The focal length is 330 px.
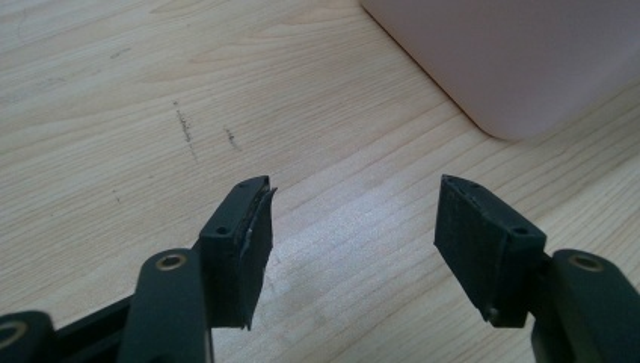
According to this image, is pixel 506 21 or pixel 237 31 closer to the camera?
pixel 506 21

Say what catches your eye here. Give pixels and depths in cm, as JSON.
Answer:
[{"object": "pink case", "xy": [521, 61], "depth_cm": 13.7}]

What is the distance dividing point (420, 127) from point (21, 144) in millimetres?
218

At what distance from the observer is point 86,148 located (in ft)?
0.580

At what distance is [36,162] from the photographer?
17.4 centimetres

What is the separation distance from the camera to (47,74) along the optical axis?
0.198 meters

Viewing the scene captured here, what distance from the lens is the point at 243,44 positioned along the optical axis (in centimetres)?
20.4

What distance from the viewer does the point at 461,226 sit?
0.089 meters

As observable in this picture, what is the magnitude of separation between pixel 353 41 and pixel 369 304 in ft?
0.501

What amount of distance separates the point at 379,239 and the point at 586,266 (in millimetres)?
91

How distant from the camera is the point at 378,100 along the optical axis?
0.184 m

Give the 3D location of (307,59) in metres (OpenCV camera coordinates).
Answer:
(-0.008, -0.074, 0.198)

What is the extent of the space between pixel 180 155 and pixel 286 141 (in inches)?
2.23

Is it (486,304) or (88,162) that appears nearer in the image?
(486,304)

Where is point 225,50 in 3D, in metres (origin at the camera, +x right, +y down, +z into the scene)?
(-0.059, -0.081, 0.202)

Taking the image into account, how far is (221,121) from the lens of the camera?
0.595 feet

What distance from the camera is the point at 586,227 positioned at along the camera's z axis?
0.152m
